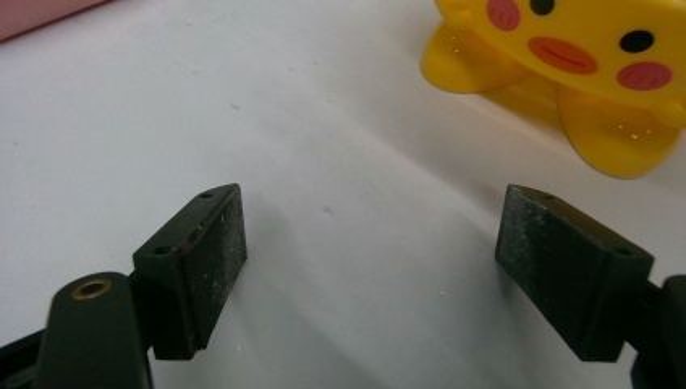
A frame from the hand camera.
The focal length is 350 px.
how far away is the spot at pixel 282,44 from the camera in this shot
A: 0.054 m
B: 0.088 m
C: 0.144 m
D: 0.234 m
C
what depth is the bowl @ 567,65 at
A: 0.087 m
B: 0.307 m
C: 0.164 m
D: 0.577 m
A
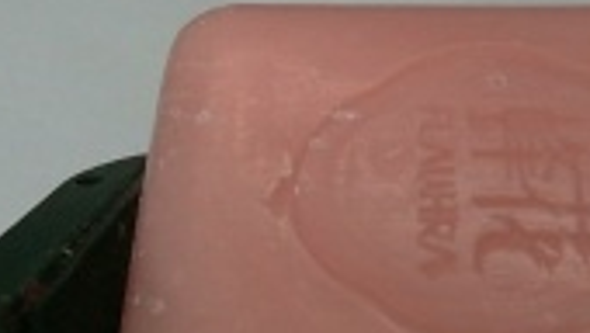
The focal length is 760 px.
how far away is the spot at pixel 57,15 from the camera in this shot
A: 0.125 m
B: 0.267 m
B
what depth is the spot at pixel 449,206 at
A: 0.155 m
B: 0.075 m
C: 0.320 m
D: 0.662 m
B
